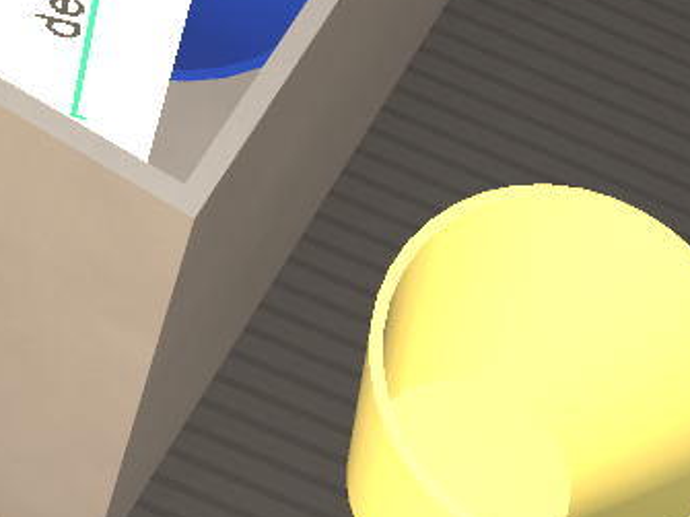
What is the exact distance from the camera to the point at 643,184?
0.543 metres

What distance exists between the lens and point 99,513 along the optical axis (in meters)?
0.406

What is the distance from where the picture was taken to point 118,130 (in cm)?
37.6

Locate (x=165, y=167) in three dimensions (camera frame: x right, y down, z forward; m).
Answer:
(-0.051, -0.026, 0.510)

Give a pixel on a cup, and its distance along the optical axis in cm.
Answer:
(546, 394), 49.3 cm

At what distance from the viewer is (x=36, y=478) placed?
40.9cm

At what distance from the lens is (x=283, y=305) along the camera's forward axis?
503 millimetres

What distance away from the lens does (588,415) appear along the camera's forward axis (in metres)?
0.483

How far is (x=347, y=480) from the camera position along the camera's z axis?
484 mm

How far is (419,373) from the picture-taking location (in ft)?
1.609
